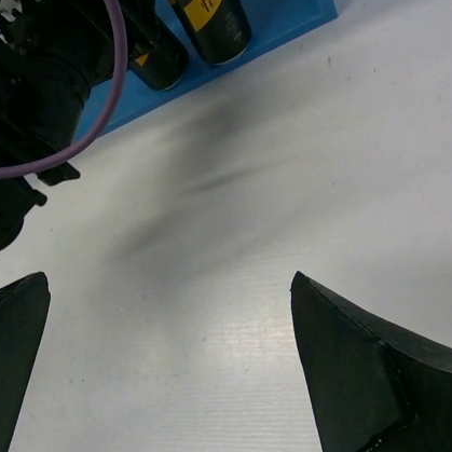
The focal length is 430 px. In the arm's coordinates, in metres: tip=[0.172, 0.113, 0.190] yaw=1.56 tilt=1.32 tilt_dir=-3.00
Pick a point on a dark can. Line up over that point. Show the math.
Dark can: pixel (206, 3)
Going straight down, the gripper lands at: (317, 351)
Gap right in the picture ≈ -0.038 m
Gap up in the picture ≈ 0.283 m
Picture right, in the arm's axes = (cos(yaw), sin(yaw)) = (cos(1.56), sin(1.56)) = (0.011, 1.000)
Picture up, in the arm's axes = (-sin(yaw), cos(yaw)) = (-1.000, 0.011)
Move = gap right × picture right + gap up × picture up = -0.038 × (0.011, 1.000) + 0.283 × (-1.000, 0.011) = (-0.283, -0.035) m
Goal = tip + move = (0.172, 0.113) + (-0.283, -0.035) = (-0.111, 0.078) m
Distance to move = √((-0.283)² + (-0.035)²) = 0.285 m
Lined up to begin with (within 0.02 m)? 0.285 ≥ 0.02, so no
